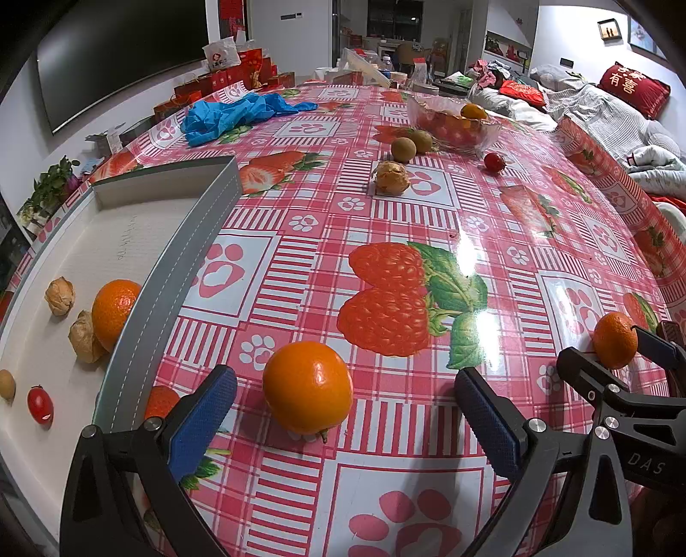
depth of the point at (539, 155): 31.8 cm
the point at (517, 272) to the point at (371, 393) dist: 13.1 cm
the point at (385, 219) camera depth: 18.1 cm
nearer the camera, the point at (251, 395) or the point at (366, 495): the point at (366, 495)
depth reading for the point at (451, 81): 161.8 cm
farther one between the point at (517, 272) and the point at (371, 393): the point at (517, 272)
